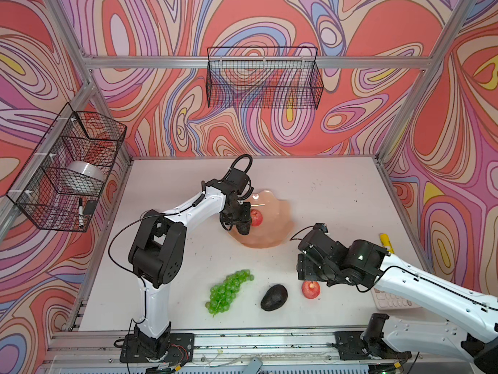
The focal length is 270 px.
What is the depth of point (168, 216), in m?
0.543
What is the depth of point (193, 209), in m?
0.584
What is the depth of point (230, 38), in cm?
89.0
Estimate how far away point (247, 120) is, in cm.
113.5
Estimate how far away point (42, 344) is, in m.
0.726
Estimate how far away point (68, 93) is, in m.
0.858
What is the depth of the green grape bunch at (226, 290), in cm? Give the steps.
True size ≈ 16.1 cm
Edge pixels: (208, 310), (243, 269)
Size in the image = √((243 − 208)² + (310 − 269)²) = 54 px
Distance = focal length × true size / size in the image = 270 × 16.1 / 54 = 80.5 cm
